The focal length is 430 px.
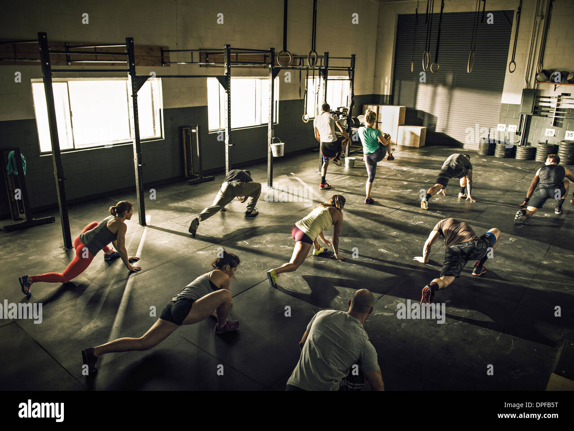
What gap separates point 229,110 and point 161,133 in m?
2.28

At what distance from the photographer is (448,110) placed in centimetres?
1476

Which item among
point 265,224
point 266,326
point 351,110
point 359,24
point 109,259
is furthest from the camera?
point 359,24

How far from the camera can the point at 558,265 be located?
6093mm

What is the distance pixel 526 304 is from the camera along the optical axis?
16.6 feet

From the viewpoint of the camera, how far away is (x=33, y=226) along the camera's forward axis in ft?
23.1

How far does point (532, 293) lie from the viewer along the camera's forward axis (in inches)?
209

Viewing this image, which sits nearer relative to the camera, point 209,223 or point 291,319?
point 291,319

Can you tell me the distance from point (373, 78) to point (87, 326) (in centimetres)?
1418

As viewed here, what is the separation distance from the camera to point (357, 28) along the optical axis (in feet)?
47.7

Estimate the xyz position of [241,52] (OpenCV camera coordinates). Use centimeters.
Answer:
(-113, -405, 1060)

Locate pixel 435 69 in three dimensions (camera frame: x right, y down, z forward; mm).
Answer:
(3667, -3606, 10519)

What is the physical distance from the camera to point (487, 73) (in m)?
13.7

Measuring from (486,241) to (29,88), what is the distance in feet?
24.3

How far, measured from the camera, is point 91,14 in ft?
25.0

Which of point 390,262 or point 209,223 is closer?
point 390,262

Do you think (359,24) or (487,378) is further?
(359,24)

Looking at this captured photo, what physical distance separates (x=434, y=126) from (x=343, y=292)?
461 inches

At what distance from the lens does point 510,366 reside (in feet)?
13.1

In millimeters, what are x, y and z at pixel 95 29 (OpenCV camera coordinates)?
(-3468, -3359, 7730)

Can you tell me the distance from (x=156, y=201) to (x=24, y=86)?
2.95 metres

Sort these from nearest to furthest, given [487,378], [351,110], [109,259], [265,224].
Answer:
[487,378]
[109,259]
[265,224]
[351,110]

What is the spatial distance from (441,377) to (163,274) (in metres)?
3.53
